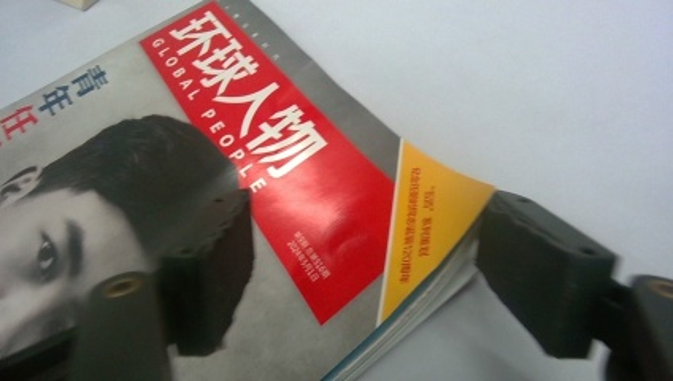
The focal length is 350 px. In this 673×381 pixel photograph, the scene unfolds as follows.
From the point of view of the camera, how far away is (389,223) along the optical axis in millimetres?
128

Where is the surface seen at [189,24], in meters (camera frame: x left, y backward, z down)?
(0.086, -0.202, -0.099)

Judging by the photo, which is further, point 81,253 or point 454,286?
point 81,253

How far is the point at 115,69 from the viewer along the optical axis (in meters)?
0.193

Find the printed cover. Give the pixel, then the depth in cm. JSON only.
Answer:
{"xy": [262, 183], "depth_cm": 14.4}

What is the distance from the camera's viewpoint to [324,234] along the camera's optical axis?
5.10 inches

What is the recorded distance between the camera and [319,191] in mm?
139

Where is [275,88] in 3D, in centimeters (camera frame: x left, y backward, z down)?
(2.9, -16.9, -5.1)

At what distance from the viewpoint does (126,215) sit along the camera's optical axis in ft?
0.482

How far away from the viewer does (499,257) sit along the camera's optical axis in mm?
87

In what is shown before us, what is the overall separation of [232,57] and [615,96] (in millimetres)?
178

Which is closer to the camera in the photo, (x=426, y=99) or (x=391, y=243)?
(x=391, y=243)

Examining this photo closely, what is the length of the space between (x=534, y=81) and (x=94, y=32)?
25.0cm

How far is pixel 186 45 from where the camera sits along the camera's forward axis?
0.194 m

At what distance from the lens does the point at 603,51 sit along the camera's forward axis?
151 mm

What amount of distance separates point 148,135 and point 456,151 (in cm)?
14.2

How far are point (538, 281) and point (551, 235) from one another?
0.034ft

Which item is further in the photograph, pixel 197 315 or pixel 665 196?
pixel 665 196
